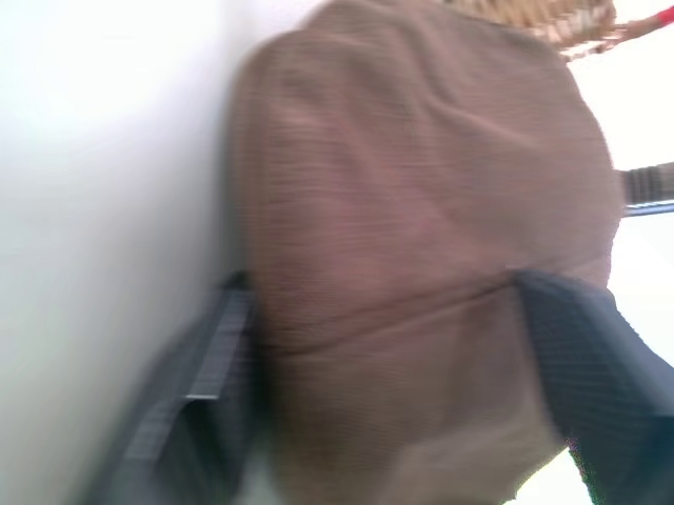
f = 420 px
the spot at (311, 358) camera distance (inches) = 3
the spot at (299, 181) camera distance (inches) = 3
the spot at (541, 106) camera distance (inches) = 5
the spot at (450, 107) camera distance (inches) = 4
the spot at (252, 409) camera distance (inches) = 3
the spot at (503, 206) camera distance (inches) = 4
